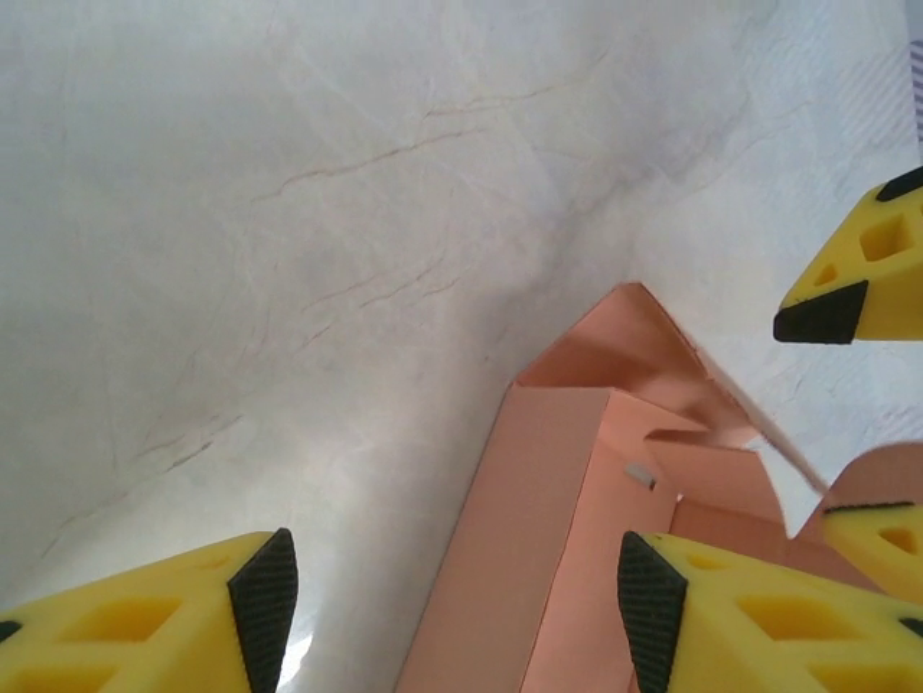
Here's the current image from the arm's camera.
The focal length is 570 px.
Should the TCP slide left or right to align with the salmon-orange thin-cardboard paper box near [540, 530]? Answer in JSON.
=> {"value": "right"}
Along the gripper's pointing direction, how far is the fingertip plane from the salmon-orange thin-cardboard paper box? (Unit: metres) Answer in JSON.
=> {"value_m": 0.032}
